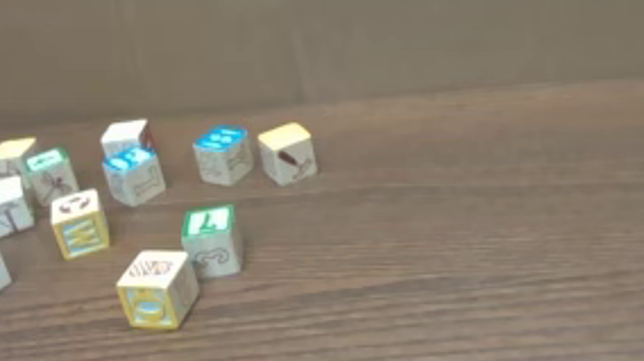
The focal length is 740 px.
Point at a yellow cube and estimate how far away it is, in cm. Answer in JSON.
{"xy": [78, 216], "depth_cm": 47.0}
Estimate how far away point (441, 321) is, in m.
0.38
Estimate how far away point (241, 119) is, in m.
0.65
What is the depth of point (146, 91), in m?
0.68
